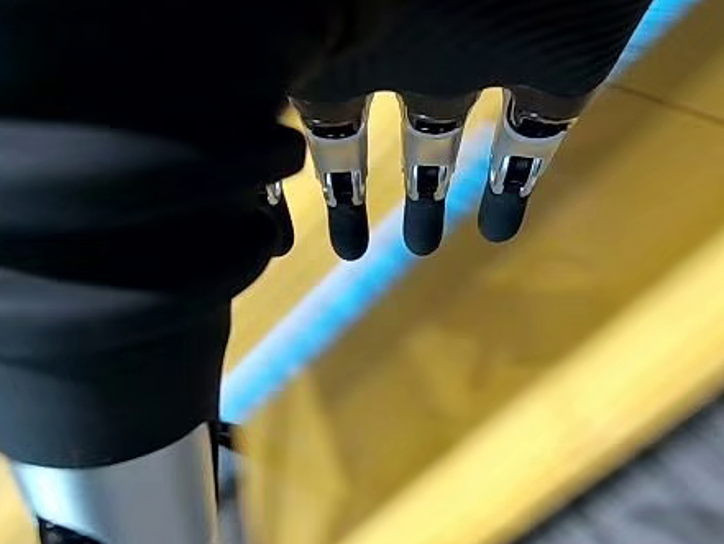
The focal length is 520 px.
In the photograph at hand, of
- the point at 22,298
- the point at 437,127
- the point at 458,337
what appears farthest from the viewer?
the point at 458,337

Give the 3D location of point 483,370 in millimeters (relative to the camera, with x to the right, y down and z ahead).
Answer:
(124, 100, 511)

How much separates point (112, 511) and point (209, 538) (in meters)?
0.019

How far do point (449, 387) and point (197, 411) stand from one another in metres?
0.487

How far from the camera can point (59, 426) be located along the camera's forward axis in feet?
0.207

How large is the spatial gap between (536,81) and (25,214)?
7.6cm

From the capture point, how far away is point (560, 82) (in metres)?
0.089

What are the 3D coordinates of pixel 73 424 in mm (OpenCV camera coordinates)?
(-34, 18, 63)

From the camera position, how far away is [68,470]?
0.066 meters

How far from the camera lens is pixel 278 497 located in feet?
2.151

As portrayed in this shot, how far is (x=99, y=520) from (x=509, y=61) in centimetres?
8.8

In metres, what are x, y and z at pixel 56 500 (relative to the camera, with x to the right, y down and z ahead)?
(-0.040, 0.030, 0.068)

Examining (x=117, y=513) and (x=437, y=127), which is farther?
(x=437, y=127)

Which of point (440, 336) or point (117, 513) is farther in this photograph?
point (440, 336)

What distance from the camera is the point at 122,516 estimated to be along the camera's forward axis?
69mm

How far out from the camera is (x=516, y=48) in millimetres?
81

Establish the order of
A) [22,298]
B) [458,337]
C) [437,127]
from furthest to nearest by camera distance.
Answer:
[458,337]
[437,127]
[22,298]

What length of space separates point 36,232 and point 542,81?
3.01 inches

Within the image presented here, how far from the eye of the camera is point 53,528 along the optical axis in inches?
2.74

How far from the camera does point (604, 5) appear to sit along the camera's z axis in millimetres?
74

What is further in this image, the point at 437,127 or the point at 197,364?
the point at 437,127

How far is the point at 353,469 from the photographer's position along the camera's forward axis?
581 mm
